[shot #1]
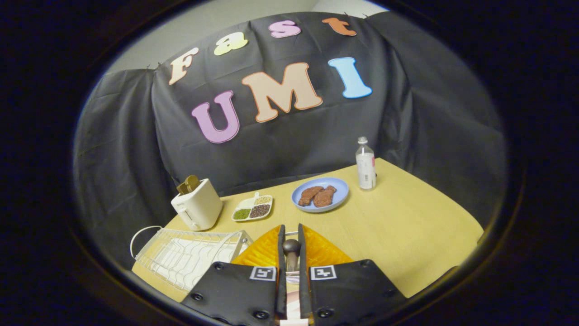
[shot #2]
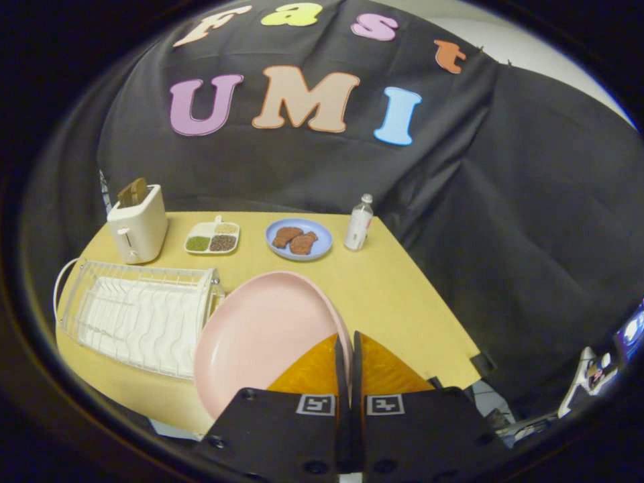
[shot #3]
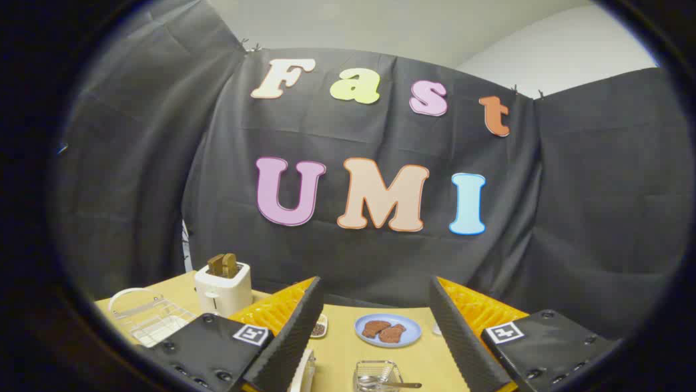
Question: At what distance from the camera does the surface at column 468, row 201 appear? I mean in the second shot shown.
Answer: About 33.7 inches

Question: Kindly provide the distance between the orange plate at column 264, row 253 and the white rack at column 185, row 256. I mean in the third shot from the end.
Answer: About 18.5 inches

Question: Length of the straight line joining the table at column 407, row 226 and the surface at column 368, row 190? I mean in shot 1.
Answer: About 8.4 inches

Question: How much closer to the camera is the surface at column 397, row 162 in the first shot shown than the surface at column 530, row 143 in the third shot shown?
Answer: 5.4 inches

